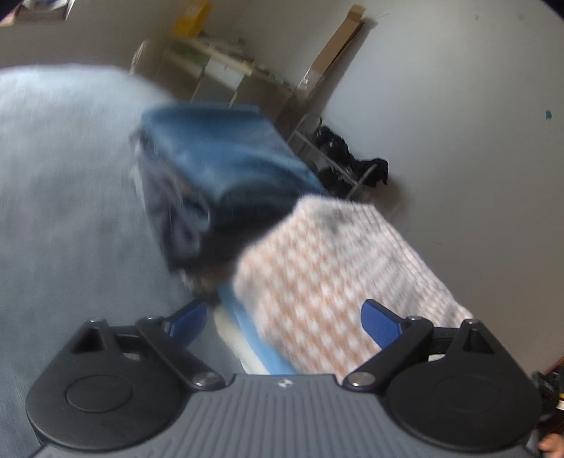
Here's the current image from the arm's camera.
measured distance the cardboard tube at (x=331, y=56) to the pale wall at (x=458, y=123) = 0.90 m
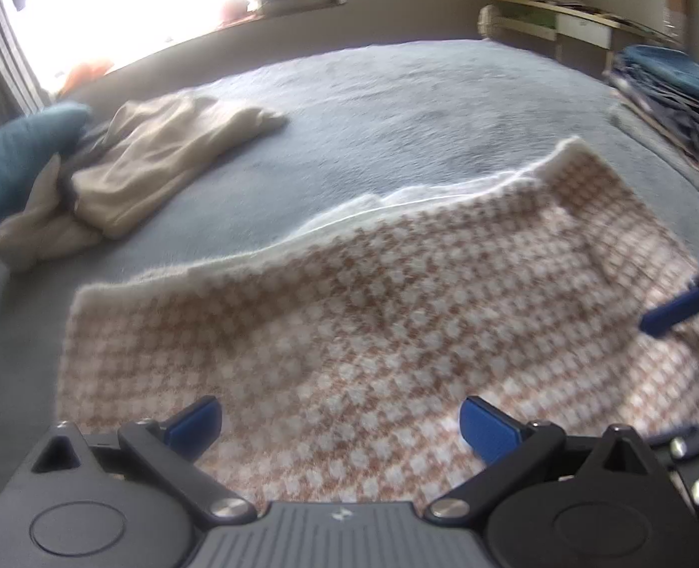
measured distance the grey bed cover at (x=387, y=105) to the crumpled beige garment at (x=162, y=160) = 0.36 m
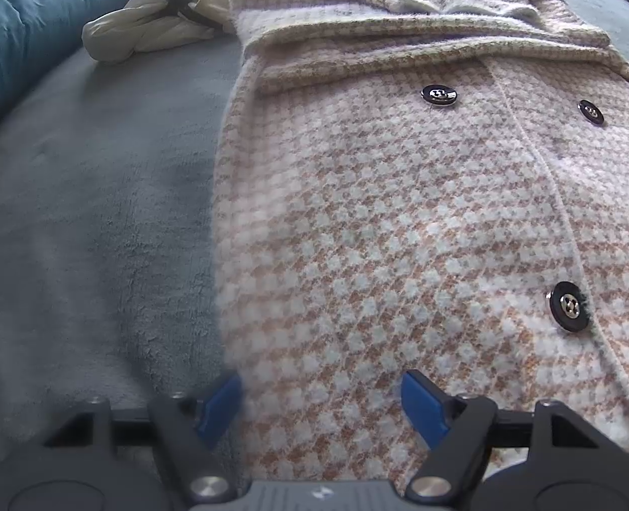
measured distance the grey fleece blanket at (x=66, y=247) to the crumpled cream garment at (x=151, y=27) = 0.38 m
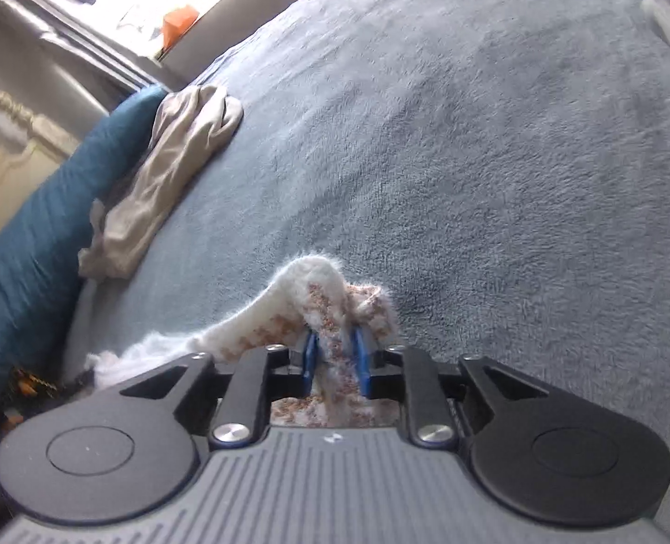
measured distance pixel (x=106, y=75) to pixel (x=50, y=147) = 0.50 m
